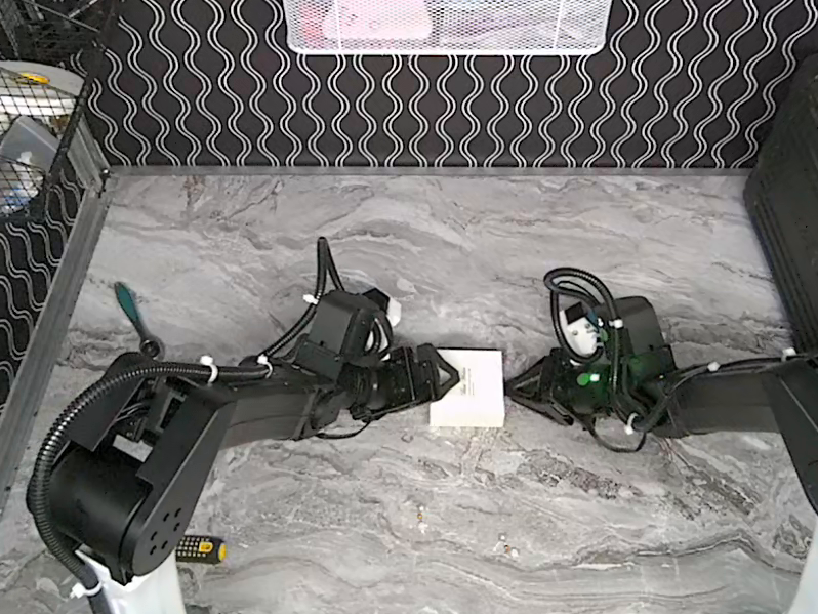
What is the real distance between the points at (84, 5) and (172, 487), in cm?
68.2
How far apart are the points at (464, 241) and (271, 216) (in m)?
0.30
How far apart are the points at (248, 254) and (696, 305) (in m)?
0.65
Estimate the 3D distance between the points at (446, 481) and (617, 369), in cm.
25.4
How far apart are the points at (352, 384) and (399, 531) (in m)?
0.20
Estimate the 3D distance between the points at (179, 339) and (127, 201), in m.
0.29
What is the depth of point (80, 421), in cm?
51.7
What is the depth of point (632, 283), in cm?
110.0
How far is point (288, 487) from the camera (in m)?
0.91
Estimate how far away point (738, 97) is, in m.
1.16
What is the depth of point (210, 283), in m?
1.10
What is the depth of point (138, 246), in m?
1.14
